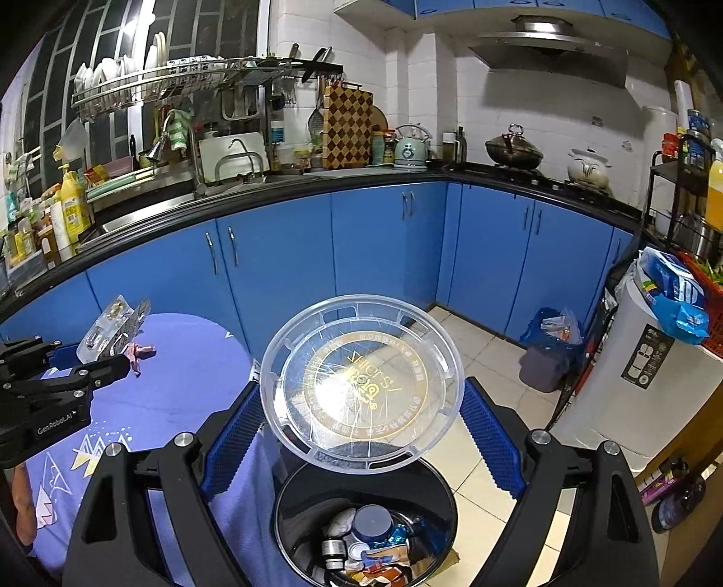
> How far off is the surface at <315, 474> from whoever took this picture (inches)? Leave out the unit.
13.1
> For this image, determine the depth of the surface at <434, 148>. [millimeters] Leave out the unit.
1439
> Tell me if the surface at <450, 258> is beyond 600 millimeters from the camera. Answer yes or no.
Yes
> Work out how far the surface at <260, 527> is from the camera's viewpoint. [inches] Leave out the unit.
8.0
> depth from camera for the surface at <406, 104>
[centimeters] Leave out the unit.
140.2
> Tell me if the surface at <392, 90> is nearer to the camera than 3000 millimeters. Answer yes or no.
Yes
